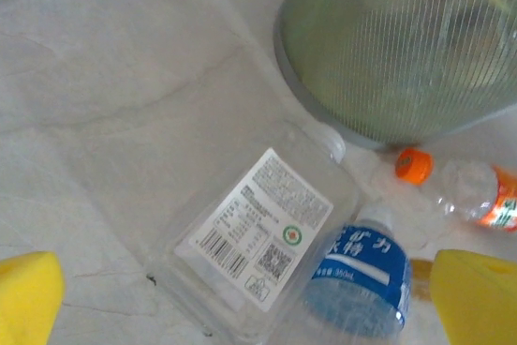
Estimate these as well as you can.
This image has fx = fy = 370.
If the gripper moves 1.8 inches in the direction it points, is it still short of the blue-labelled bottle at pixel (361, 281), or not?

yes

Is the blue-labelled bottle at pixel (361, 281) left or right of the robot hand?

right

